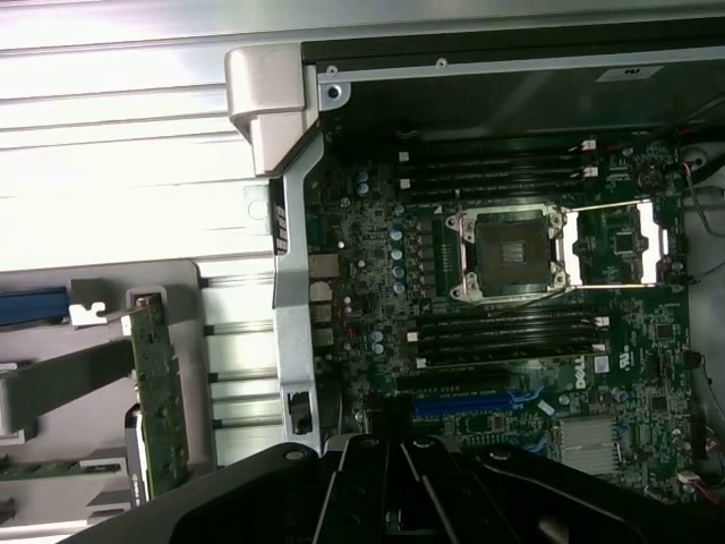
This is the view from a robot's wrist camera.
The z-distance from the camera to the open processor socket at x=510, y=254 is 35 centimetres.
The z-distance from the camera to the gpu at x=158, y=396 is 31 centimetres.
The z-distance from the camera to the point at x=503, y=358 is 35 centimetres.
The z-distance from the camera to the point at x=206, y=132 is 36 centimetres.
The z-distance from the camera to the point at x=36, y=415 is 25 centimetres.
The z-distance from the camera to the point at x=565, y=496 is 8 centimetres.
